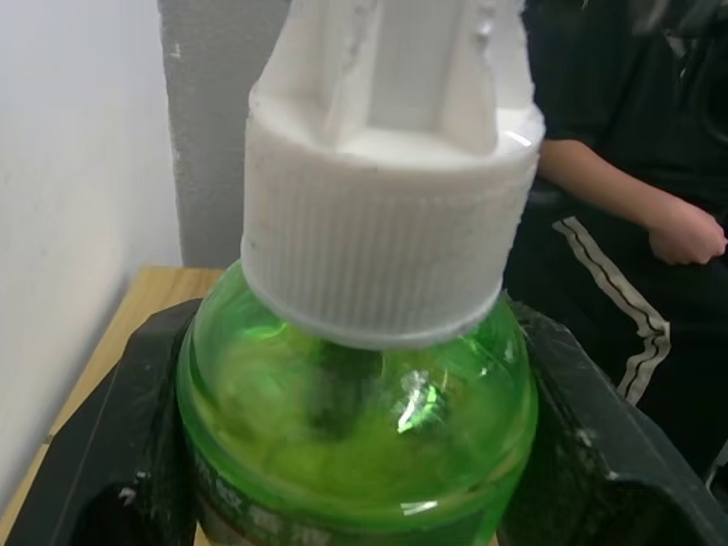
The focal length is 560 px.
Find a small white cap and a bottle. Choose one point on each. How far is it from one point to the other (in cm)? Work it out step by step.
Small white cap: pixel (395, 128), depth ≈ 5.5 cm
Bottle: pixel (358, 392), depth ≈ 5.8 cm
Offset in the image plane ≈ 2.7 cm
Depth offset = 5.8 − 5.5 = 0.3 cm
Total distance = √(offset in the image plane² + depth offset²) = √(2.7² + 0.3²) = 2.7 cm
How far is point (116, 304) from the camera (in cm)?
52.2
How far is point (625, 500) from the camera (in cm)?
5.6
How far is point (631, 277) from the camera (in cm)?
82.6
